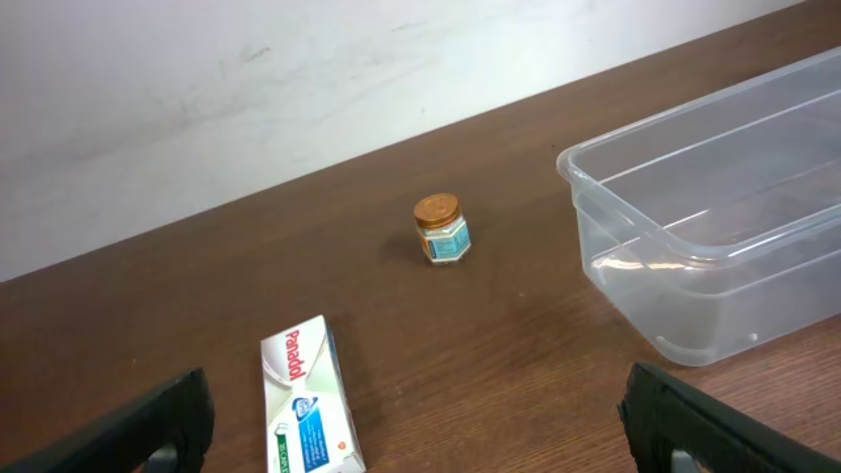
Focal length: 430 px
[request] Left or right: which way must the jaws travel to line up with the container near column 707, row 184? Tell me briefly.
[reply] Right for the container near column 707, row 184.
[request] Would a move to the left bring the gripper in line with the small gold-lidded jar?
[reply] No
[request] How far forward, along the gripper's axis, is the small white carton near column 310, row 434 from the tips of the jaws in mm? Tell me briefly.
[reply] Around 101 millimeters to go.
[request] Lateral offset direction of the small white carton relative to the TCP: left or right? Answer in a sentence.
[reply] That's left.
[request] Robot, how far forward along the tool axis is the small gold-lidded jar from your fingertips in mm? Tell me briefly.
[reply] Approx. 258 millimeters.
